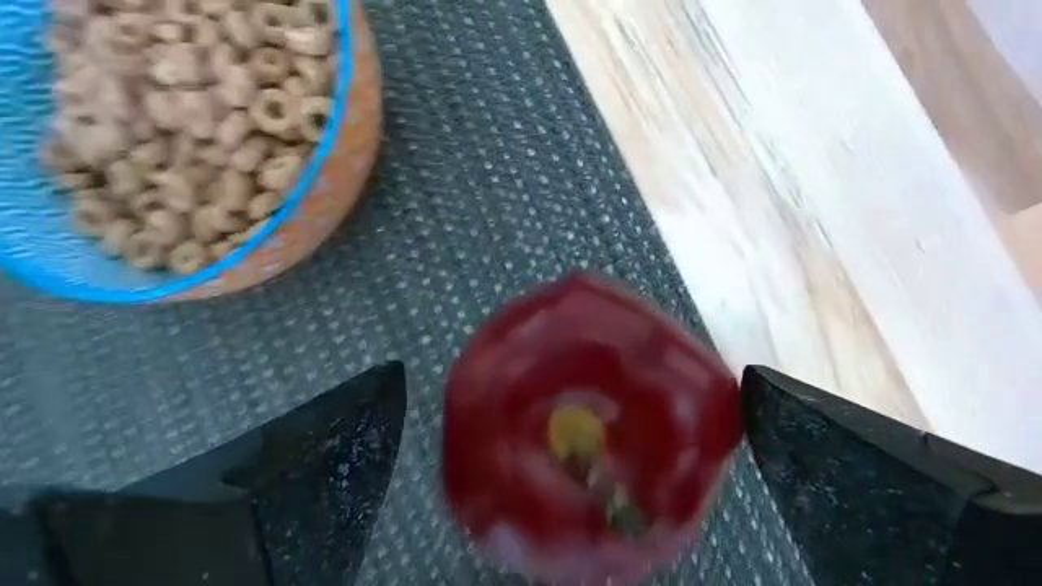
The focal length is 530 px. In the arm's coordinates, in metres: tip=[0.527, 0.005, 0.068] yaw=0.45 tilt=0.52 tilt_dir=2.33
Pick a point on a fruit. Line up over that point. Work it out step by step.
Fruit: at (586, 427)
Spot straight below the gripper: (576, 386)
Offset right in the image ~ 0.003 m
Offset up in the image ~ -0.007 m
Image right, in the arm's axes = (cos(yaw), sin(yaw)) = (cos(0.45), sin(0.45)) = (0.900, 0.435)
Image up, in the arm's axes = (-sin(yaw), cos(yaw)) = (-0.435, 0.900)
Move = offset right * image right + offset up * image up = 0.003 * (0.900, 0.435) + (-0.007) * (-0.435, 0.900) = (0.006, -0.005) m
Target = tip + move = (0.527, 0.005) + (0.006, -0.005) = (0.533, 0.000) m
Length of the move = sqrt(0.006**2 + (-0.005)**2) = 0.008 m
Lined up to begin with (within 0.02 m)? 0.008 < 0.02, so yes
